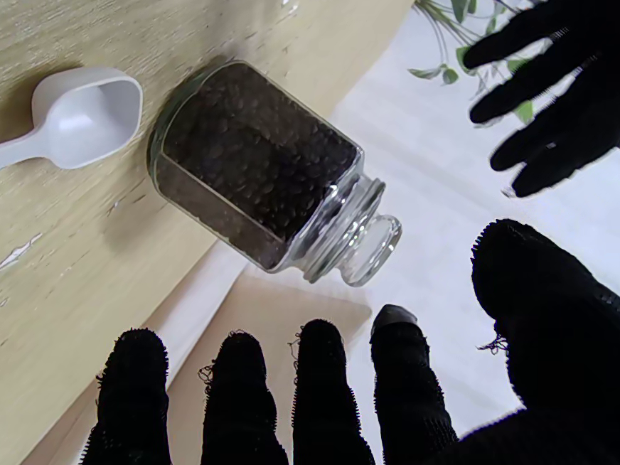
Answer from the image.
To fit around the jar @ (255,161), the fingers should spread 0.111 m.
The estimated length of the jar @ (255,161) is 0.183 m.
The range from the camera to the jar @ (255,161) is 0.245 m.
